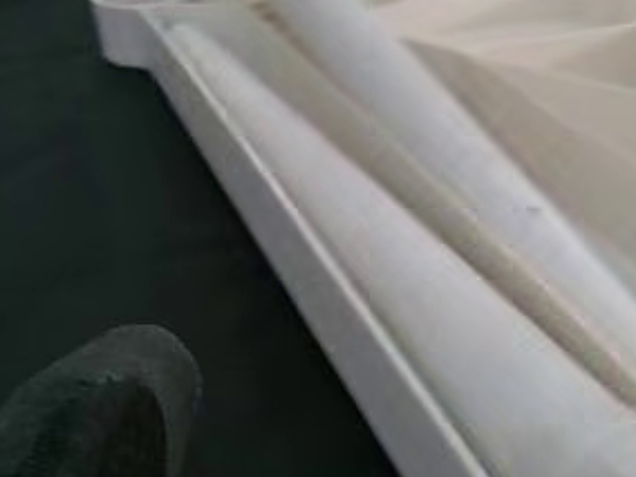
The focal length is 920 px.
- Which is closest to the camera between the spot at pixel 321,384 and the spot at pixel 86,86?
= spot at pixel 321,384
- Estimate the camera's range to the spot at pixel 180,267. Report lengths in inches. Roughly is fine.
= 12
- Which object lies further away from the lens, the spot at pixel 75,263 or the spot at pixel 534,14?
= spot at pixel 534,14
